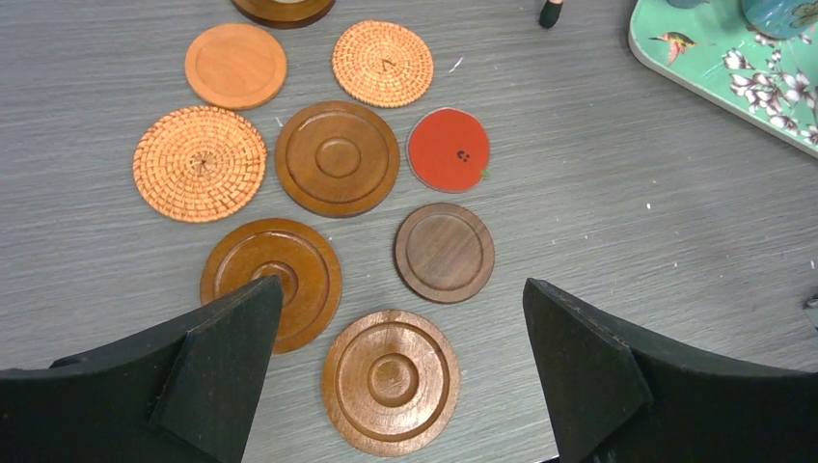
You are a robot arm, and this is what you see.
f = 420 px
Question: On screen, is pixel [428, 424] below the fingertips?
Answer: Yes.

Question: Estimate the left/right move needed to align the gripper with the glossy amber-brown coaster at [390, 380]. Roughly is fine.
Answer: The left/right gap between the gripper fingers and the glossy amber-brown coaster at [390, 380] measures 1 cm left.

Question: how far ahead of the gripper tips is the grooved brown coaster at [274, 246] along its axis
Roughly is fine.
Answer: The along-axis distance from the fingertips to the grooved brown coaster at [274, 246] works out to 13 cm.

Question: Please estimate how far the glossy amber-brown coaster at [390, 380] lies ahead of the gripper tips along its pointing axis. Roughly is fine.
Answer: Counting only the direction the gripper points, the glossy amber-brown coaster at [390, 380] is ahead of the jaw tips by 4 cm.

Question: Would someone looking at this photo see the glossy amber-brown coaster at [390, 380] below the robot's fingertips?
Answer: Yes.

